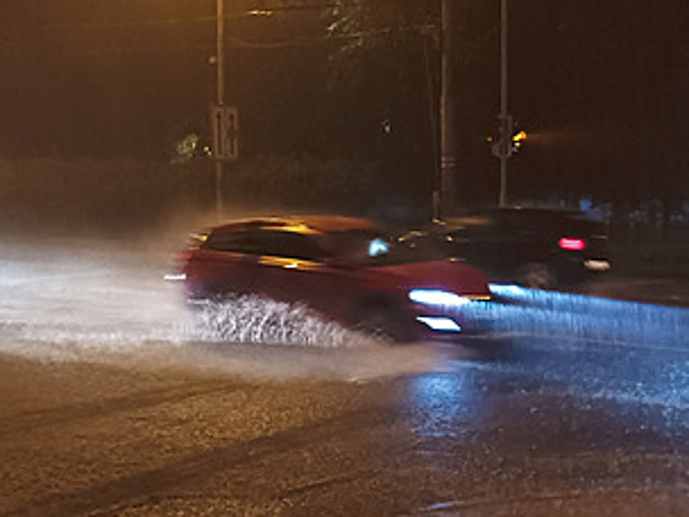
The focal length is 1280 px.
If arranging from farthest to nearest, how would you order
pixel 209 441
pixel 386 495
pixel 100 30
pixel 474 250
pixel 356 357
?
1. pixel 100 30
2. pixel 474 250
3. pixel 356 357
4. pixel 209 441
5. pixel 386 495

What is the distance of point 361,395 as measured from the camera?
11935 millimetres

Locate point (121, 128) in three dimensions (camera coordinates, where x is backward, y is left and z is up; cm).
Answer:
(-5869, 1017, 595)

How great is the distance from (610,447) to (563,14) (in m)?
27.2

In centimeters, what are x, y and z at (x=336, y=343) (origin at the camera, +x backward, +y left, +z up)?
(-1515, 9, -100)

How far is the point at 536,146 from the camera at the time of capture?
3773cm

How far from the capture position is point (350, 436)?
399 inches

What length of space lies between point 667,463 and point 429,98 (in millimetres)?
33017

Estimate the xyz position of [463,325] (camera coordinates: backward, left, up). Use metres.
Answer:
(-14.63, -1.37, -0.77)

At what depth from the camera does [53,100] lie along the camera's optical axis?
6121 centimetres

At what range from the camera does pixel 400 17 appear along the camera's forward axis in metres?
37.3

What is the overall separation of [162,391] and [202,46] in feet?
141

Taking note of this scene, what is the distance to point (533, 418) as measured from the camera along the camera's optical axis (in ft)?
35.5

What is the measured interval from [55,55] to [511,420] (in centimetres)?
5279

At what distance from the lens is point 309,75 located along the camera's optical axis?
48941mm

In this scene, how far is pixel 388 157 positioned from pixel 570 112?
895 centimetres

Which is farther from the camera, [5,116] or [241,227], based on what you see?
[5,116]

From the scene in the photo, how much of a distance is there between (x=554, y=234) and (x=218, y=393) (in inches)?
437

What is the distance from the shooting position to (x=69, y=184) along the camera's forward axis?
167 feet

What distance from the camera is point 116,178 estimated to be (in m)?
48.8

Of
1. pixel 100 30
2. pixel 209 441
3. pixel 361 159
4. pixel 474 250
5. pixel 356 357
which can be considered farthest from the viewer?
pixel 100 30

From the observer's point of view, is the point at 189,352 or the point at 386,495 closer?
the point at 386,495

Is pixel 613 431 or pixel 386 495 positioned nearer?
pixel 386 495
